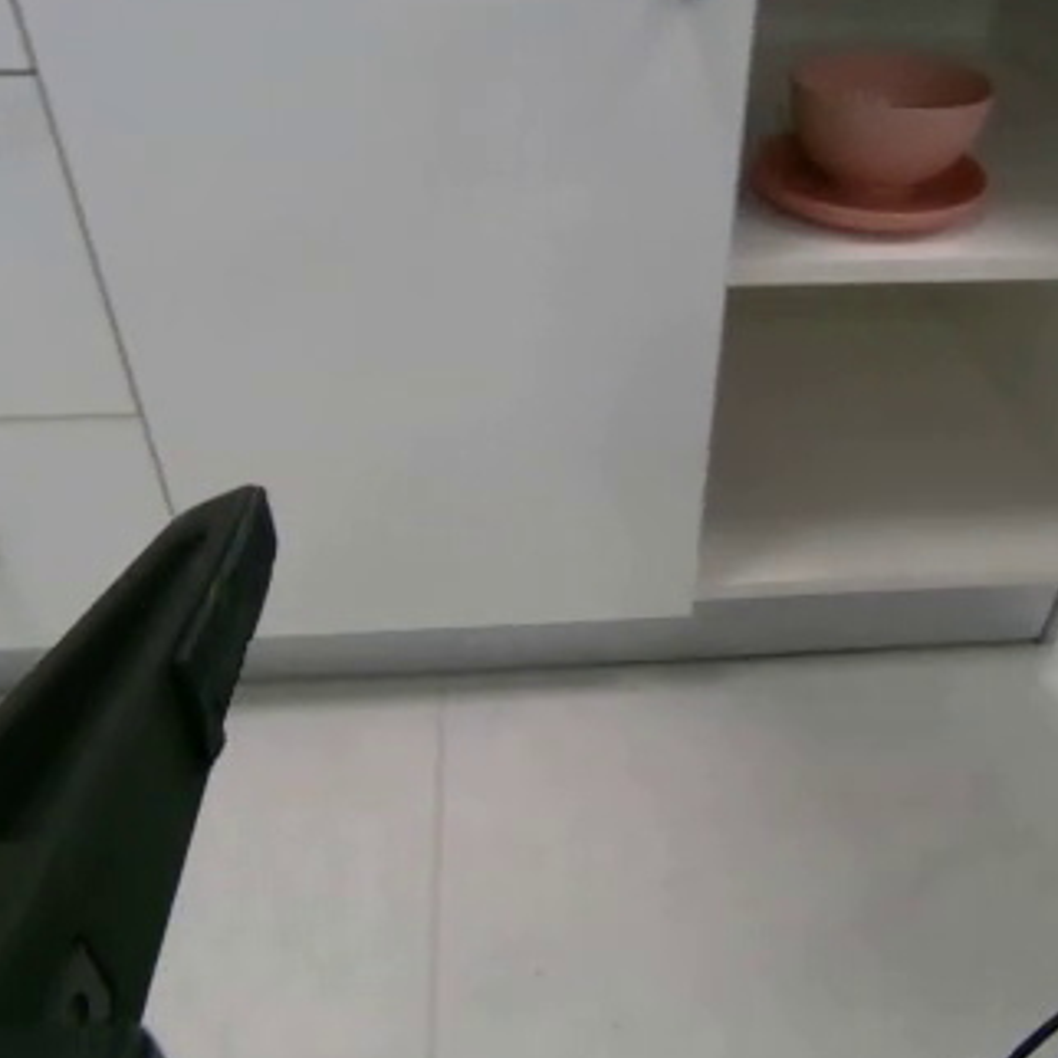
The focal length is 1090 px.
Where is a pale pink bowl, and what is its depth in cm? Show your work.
Position in the image: (905, 129)
Opposite edges: (796, 126), (980, 126)
Size in pixels = 980 - 796 = 184 px
Real size ≈ 12.3 cm
Depth = focal length · real size / size in pixels = 1090 · 12.3 / 184 = 72.9 cm
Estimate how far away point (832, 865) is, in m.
0.830
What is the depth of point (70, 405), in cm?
69.6
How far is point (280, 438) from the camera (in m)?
0.723
